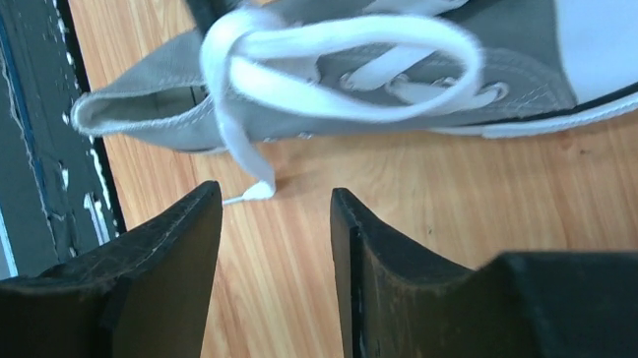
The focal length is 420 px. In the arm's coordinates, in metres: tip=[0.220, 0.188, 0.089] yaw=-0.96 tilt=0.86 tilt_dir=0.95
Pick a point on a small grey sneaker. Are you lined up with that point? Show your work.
Small grey sneaker: pixel (520, 23)
Spot straight below the gripper: (336, 165)
Offset right in the image ≈ 0.078 m
Offset up in the image ≈ 0.058 m
Image right, in the arm's axes = (cos(yaw), sin(yaw)) = (cos(-0.96), sin(-0.96)) = (0.574, -0.819)
Image up, in the arm's axes = (-sin(yaw), cos(yaw)) = (0.819, 0.574)
Move = offset right · image right + offset up · image up = 0.078 · (0.574, -0.819) + 0.058 · (0.819, 0.574) = (0.092, -0.031) m
Goal = tip + move = (0.220, 0.188) + (0.092, -0.031) = (0.312, 0.157) m
Length of the move = √(0.092² + (-0.031)²) = 0.097 m
Lined up (within 0.02 m)? 0.097 ≥ 0.02, so no
